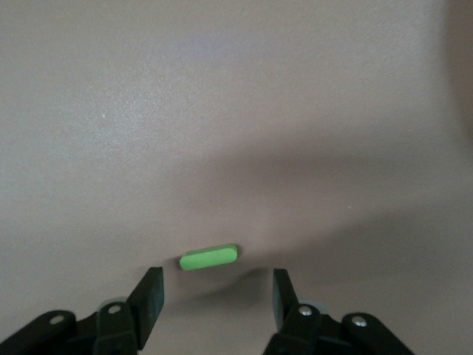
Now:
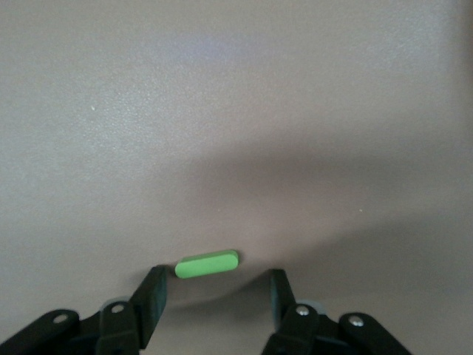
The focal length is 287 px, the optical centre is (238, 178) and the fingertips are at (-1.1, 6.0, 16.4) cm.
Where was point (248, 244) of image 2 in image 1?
[246, 239]
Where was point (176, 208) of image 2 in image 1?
[180, 206]
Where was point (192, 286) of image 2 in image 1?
[196, 277]
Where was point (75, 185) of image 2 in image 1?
[87, 186]
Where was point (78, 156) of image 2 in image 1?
[90, 159]
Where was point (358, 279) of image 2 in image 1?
[354, 268]
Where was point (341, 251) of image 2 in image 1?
[335, 243]
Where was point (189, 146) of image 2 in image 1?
[191, 149]
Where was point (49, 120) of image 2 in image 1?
[63, 127]
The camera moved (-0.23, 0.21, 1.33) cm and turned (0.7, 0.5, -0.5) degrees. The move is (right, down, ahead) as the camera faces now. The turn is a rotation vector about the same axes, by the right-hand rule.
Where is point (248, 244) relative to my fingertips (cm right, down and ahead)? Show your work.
Match in image 1: (246, 239)
Lens distortion: small
With the camera's turn undone = (246, 239) rotated by (-0.7, -0.5, 0.5) degrees = (243, 243)
Shift in x = 243 − 248 = -5 px, too small to triangulate
Estimated depth ≈ 15.0 cm
Right of the camera = (x − centre x) × depth / focal length = (248 − 238) × 15.0 / 287 = 0.5 cm
Down from the camera = (y − centre y) × depth / focal length = (244 − 178) × 15.0 / 287 = 3.4 cm
Offset = (right, down, depth) − fingertips = (0.5, 3.4, 15.0) − (-1.1, 6.0, 16.4) = (1.6, -2.6, -1.4) cm
Would the fingertips close on that exact spot? no
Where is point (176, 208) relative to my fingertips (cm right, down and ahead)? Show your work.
Match in image 1: (180, 206)
Lens distortion: small
With the camera's turn undone = (180, 206) rotated by (-0.7, -0.5, 0.5) degrees = (177, 209)
Shift in x = 177 − 176 = 1 px, too small to triangulate
Estimated depth ≈ 14.9 cm
Right of the camera = (x − centre x) × depth / focal length = (176 − 238) × 14.9 / 287 = -3.2 cm
Down from the camera = (y − centre y) × depth / focal length = (208 − 178) × 14.9 / 287 = 1.6 cm
Offset = (right, down, depth) − fingertips = (-3.2, 1.6, 14.9) − (-1.1, 6.0, 16.4) = (-2.1, -4.4, -1.5) cm
Would the fingertips close on that exact spot? no
